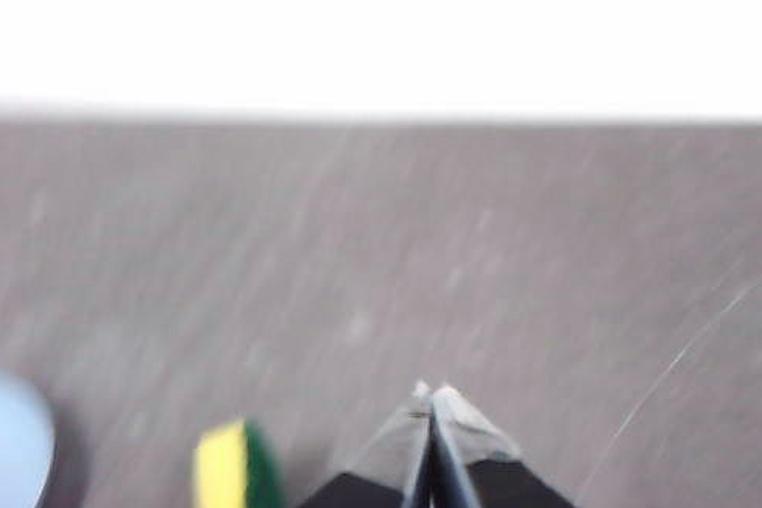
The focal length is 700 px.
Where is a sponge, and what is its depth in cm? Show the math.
Location: (237, 482)
Endpoints: (194, 482), (279, 479)
Size in the image = √((279 - 194)² + (482 - 479)²) = 85 px
Real size ≈ 4.1 cm
Distance from the camera = focal length × real size / size in the image = 700 × 4.1 / 85 = 33.8 cm
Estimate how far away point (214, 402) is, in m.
0.46
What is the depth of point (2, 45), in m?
0.80
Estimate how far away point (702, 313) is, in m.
0.50
